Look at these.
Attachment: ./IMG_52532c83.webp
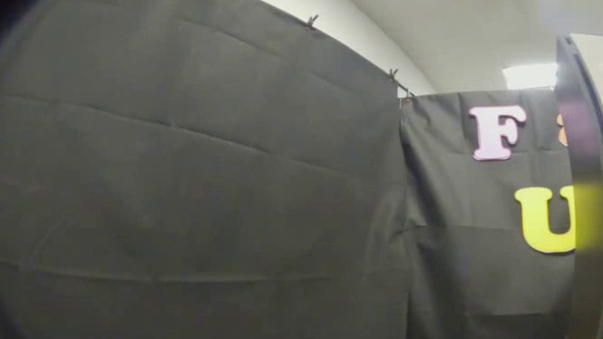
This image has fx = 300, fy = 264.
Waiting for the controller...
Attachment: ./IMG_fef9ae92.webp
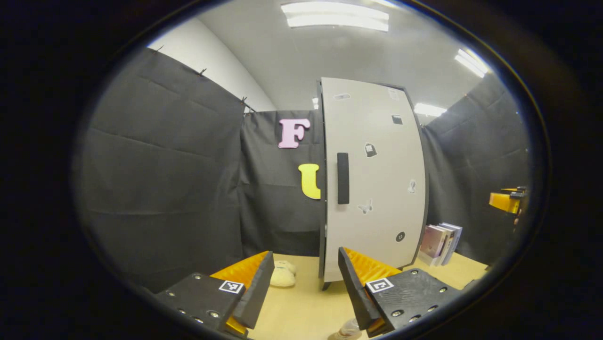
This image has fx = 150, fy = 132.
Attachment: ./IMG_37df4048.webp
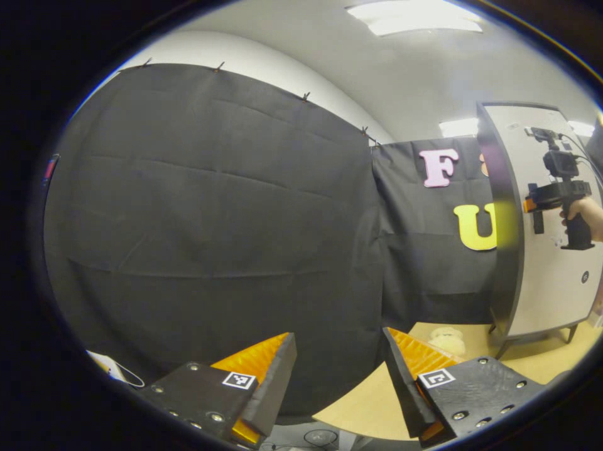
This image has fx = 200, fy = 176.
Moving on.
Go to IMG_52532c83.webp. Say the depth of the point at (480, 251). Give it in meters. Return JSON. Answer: {"estimate_m": 1.021}
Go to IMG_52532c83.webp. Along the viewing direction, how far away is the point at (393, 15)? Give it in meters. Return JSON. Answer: {"estimate_m": 2.248}
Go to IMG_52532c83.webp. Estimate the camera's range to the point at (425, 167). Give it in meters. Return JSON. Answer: {"estimate_m": 1.332}
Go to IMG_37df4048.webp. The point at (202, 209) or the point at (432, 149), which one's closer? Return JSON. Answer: {"estimate": "point at (202, 209)"}
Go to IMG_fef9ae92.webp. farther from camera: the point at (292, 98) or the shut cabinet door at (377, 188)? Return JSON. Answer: {"estimate": "point at (292, 98)"}
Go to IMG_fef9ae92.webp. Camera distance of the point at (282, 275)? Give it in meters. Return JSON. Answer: {"estimate_m": 0.533}
